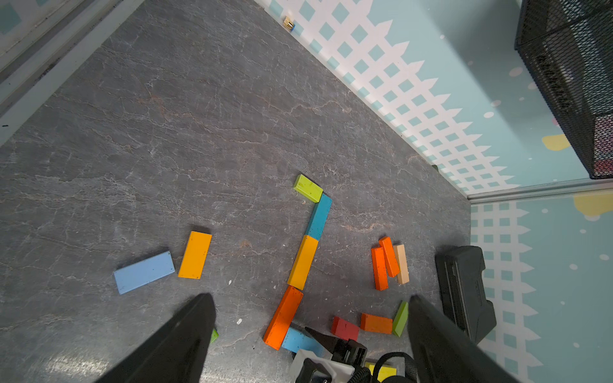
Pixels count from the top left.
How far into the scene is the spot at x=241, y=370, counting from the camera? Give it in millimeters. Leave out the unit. 328
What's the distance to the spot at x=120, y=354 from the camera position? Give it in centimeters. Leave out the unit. 26.2
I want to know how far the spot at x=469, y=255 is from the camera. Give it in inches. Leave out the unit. 26.1
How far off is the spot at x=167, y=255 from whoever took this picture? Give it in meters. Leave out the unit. 0.292
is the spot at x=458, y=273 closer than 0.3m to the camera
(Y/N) N
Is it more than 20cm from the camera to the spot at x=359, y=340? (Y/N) Y
